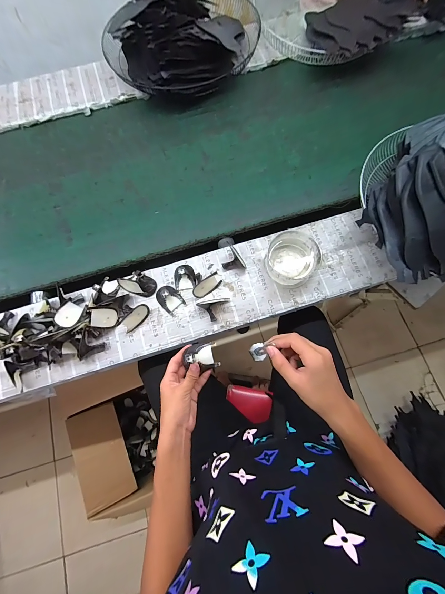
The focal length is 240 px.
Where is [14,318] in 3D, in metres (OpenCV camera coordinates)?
(-0.486, 0.050, 0.570)

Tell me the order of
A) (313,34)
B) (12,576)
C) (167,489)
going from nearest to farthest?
(167,489)
(313,34)
(12,576)

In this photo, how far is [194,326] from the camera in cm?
56.0

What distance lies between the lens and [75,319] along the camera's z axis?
53.6 centimetres

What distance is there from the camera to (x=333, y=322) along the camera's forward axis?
135.2cm

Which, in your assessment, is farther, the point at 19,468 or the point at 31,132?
the point at 19,468

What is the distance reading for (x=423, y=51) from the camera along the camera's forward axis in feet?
2.96

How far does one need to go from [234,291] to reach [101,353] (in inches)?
13.09

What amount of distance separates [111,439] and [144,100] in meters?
1.23

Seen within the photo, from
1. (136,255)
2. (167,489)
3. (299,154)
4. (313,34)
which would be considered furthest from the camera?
(313,34)

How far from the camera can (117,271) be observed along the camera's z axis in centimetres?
61.6

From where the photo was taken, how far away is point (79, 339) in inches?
20.62

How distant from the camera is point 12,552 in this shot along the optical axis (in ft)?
3.70

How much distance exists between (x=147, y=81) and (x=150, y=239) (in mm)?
447

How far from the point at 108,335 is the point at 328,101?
95.1cm

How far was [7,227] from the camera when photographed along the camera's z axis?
0.66m

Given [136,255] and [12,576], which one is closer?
[136,255]

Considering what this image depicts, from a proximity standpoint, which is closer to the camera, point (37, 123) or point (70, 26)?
point (37, 123)

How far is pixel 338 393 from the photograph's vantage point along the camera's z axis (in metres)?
0.34

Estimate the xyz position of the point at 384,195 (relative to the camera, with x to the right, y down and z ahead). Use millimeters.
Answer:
(360, -226, 544)

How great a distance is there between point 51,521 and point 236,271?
4.936 ft

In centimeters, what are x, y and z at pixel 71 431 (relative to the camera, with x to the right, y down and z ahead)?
(-60.1, 53.7, 97.4)

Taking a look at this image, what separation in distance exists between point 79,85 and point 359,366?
1.67m
